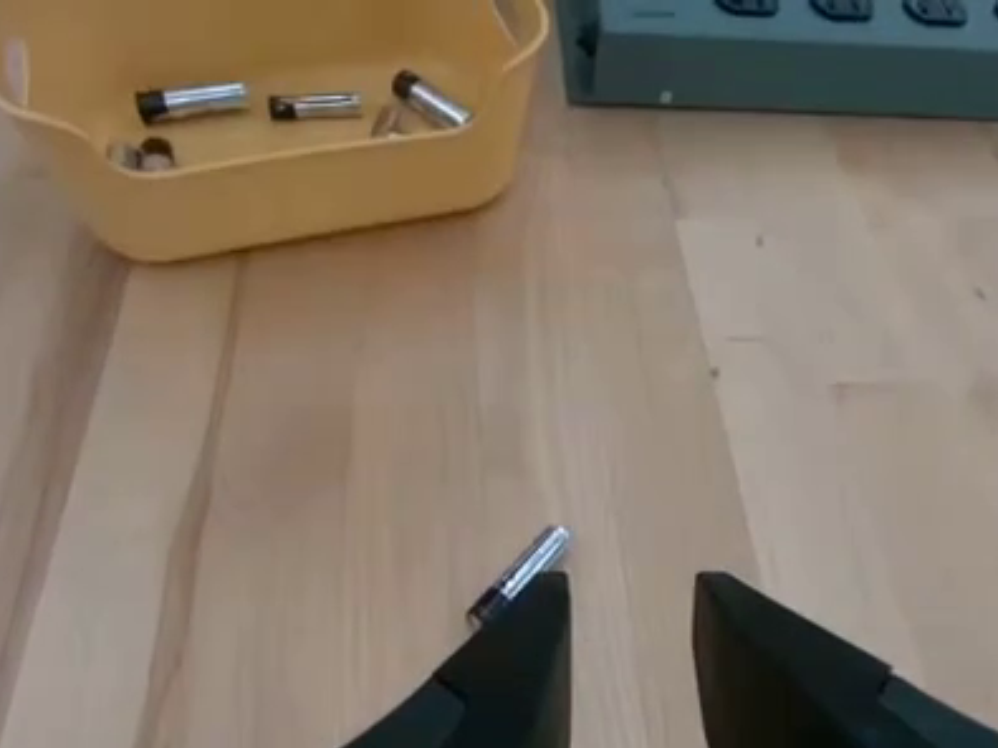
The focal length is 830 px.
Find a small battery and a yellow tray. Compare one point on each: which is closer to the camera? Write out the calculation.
Small battery: at (185, 102), depth ≈ 37.9 cm
Yellow tray: at (276, 180), depth ≈ 31.3 cm
Compare the depths: 31.3 < 37.9
Closer: yellow tray
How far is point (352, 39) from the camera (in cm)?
40.4
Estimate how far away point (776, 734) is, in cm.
7.6
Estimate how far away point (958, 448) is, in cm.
31.8
